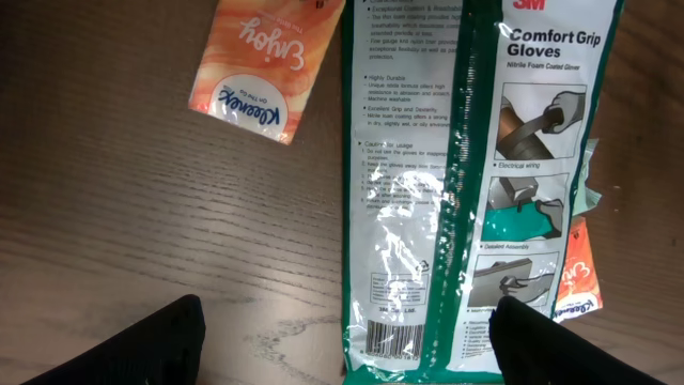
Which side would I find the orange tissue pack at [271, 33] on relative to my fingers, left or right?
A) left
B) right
A
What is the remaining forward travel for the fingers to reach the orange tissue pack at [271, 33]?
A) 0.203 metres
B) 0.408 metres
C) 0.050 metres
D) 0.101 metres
D
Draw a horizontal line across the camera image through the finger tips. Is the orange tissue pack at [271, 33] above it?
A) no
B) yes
B
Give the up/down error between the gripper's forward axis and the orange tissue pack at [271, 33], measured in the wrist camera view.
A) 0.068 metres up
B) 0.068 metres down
A
